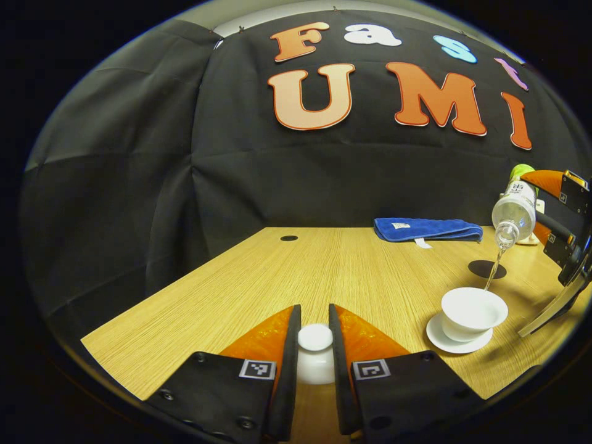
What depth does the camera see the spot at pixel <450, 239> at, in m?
0.473 metres.

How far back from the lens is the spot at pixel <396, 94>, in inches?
18.8 inches.

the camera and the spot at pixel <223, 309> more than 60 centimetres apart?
No.

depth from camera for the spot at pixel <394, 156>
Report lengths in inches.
22.2 inches.

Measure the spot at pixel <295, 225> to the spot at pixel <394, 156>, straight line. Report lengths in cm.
45.9 centimetres.

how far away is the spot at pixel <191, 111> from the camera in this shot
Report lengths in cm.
57.0 centimetres.

